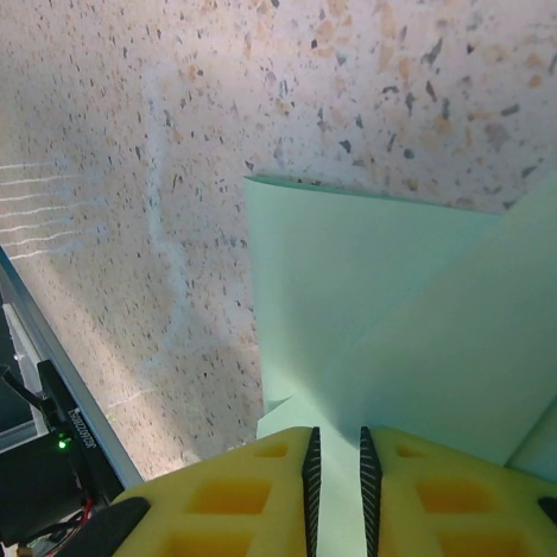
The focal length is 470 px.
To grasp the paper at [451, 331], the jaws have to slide right.
